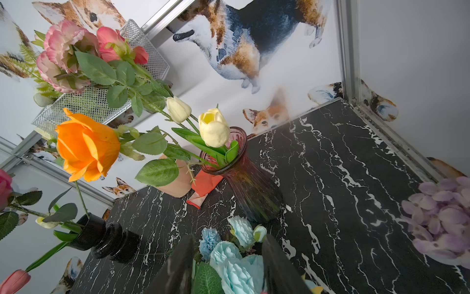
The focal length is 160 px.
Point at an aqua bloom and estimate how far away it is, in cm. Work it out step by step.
Pixel: (240, 224)
Edges: (234, 234), (251, 226)
Apparent span = √((251 − 234)² + (234 − 226)²) = 19 px
Real span ≈ 4.0 cm
Depth = focal length × real span / apparent span = 160 × 4.0 / 19 = 33.7 cm
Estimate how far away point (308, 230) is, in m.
0.338
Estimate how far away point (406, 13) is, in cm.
27.3
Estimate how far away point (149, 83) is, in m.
0.305
